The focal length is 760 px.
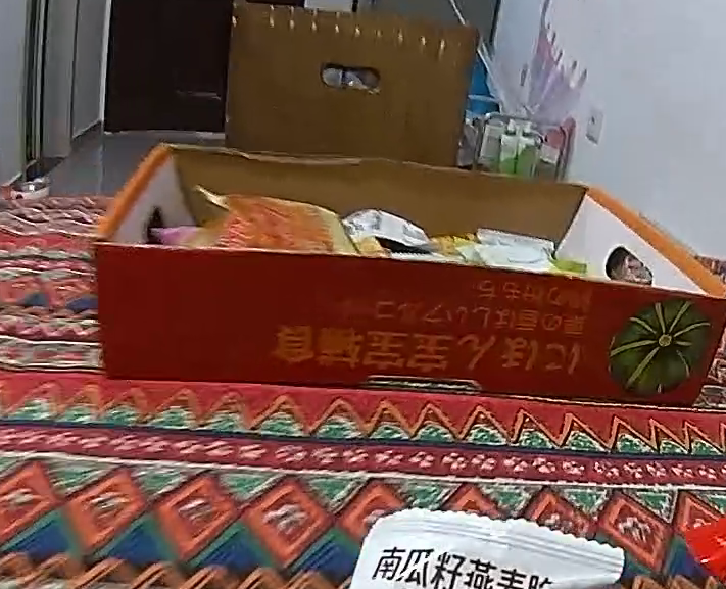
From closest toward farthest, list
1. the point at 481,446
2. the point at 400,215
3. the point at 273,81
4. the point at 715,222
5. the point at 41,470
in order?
the point at 41,470 < the point at 481,446 < the point at 400,215 < the point at 273,81 < the point at 715,222

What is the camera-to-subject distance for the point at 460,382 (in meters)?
0.38

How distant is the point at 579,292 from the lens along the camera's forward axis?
0.36 m

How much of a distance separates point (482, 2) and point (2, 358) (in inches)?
112.95

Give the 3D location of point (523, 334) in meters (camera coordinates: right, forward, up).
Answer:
(0.078, 0.370, -0.019)

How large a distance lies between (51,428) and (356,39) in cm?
100.2

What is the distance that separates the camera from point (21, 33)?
3029mm

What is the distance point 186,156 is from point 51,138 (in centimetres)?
364.8

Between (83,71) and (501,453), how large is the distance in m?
4.38

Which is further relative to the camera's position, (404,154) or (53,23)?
(53,23)

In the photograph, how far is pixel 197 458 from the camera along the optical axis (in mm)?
305

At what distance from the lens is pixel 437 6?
113.83 inches

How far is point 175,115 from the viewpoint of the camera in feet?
15.15

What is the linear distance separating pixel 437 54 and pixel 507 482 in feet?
3.31

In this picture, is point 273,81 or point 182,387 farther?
point 273,81

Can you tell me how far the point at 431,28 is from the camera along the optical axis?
1.21 meters

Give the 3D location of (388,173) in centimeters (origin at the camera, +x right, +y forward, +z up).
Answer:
(1.8, 55.8, 9.0)

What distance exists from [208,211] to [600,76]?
158.4cm

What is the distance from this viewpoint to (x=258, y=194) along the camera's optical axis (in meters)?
0.55

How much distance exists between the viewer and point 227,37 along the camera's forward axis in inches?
176.69

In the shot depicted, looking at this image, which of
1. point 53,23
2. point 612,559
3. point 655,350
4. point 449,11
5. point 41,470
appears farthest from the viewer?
point 53,23

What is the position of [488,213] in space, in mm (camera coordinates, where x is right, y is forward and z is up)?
(94, 576, 63)
